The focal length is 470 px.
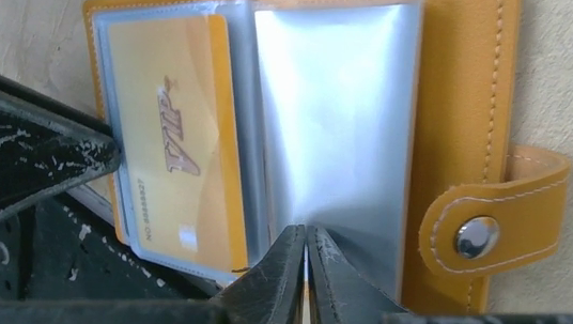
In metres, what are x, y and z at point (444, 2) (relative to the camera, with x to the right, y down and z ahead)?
(0.038, -0.038, 0.110)

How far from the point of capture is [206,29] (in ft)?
0.458

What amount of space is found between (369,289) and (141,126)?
0.357 feet

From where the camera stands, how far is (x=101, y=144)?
170mm

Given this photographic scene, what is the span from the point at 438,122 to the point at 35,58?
194mm

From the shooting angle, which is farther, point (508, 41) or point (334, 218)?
point (334, 218)

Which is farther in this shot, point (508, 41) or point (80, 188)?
point (80, 188)

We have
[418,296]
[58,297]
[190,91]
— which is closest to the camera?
[418,296]

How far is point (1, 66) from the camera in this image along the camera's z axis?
242 millimetres

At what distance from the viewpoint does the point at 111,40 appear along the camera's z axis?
0.539 feet

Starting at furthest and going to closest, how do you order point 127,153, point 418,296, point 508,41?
point 127,153
point 418,296
point 508,41

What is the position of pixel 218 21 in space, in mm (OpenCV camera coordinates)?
(-20, -41, 137)

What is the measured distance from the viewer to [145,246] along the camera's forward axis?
0.186 m

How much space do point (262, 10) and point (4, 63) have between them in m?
0.172

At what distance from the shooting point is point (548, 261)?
11.7 centimetres

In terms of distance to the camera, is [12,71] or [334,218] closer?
[334,218]

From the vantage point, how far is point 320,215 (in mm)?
137

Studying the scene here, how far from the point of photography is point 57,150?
162 mm

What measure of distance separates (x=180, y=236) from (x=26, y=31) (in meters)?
0.132

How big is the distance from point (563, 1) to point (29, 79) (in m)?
0.227

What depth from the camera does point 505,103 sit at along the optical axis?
4.22 inches

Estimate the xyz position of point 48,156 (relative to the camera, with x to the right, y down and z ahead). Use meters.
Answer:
(-0.081, -0.002, 0.161)

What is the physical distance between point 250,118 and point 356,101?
0.123 feet
